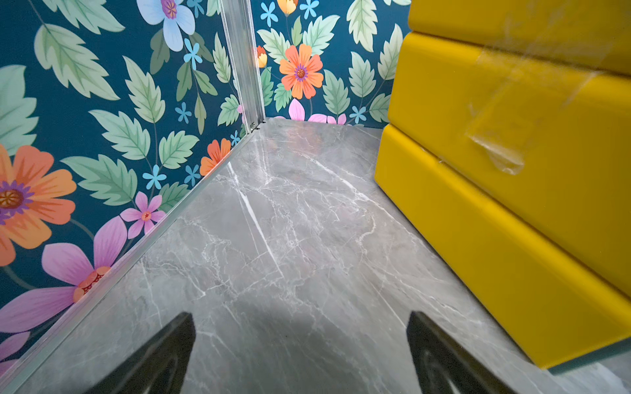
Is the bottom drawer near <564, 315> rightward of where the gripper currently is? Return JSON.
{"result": true}
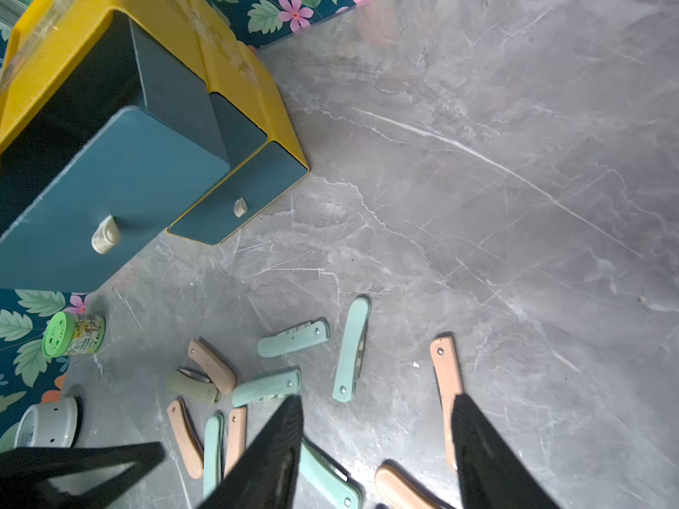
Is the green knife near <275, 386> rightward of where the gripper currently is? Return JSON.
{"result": false}
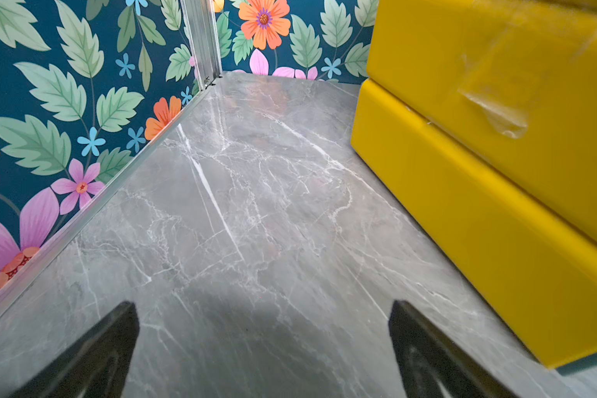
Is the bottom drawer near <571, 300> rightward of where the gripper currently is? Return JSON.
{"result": true}
